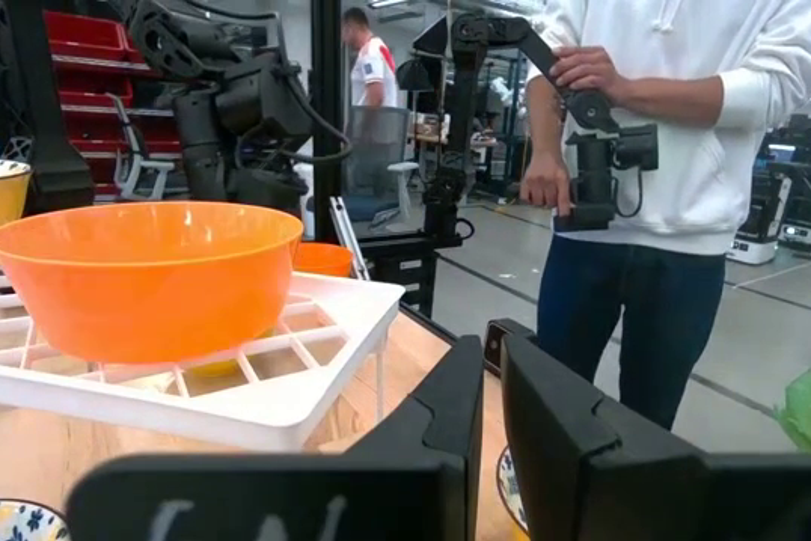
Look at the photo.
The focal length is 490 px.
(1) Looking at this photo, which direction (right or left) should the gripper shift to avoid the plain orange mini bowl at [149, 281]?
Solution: right
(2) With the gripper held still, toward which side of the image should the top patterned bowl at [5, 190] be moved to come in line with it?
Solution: right
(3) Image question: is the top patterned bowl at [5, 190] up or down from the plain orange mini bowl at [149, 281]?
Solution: up
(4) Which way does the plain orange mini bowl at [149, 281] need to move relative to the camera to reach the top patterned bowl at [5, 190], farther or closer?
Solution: farther
